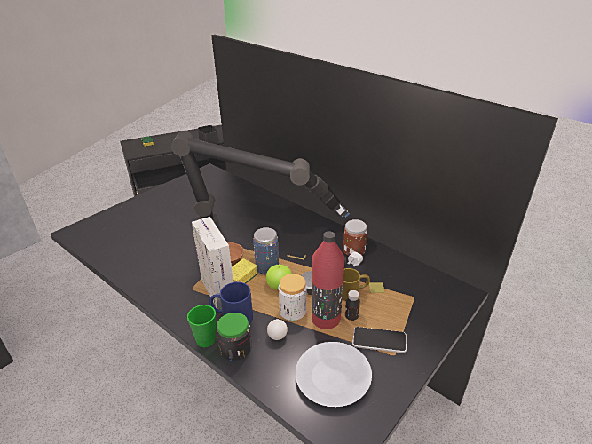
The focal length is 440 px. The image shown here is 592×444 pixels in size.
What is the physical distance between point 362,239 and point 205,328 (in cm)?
61.1

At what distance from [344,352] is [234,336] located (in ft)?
0.99

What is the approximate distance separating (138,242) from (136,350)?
0.78m

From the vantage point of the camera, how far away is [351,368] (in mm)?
1178

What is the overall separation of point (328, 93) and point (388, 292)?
0.75 meters

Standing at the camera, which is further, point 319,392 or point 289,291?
point 289,291

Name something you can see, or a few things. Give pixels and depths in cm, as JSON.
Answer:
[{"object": "plate", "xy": [333, 374], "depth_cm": 116.4}, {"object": "jar", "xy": [233, 336], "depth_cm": 115.9}, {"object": "bottle", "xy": [327, 283], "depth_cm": 119.2}, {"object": "box", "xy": [212, 257], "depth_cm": 124.2}]

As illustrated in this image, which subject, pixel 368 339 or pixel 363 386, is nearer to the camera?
pixel 363 386

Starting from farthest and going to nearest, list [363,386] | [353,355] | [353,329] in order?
[353,329] → [353,355] → [363,386]

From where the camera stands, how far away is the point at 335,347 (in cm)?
122.3

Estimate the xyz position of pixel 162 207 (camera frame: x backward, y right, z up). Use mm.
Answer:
(-1848, -537, 59)

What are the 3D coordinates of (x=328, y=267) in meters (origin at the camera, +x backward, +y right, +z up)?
(-1.161, 0.088, -0.120)

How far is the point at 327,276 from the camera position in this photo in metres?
1.18

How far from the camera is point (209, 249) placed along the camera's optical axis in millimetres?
1228

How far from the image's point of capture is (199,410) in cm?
191.4

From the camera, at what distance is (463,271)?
1.56 meters

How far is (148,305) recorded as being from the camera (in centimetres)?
139.1

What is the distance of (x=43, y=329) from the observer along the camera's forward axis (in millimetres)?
2313
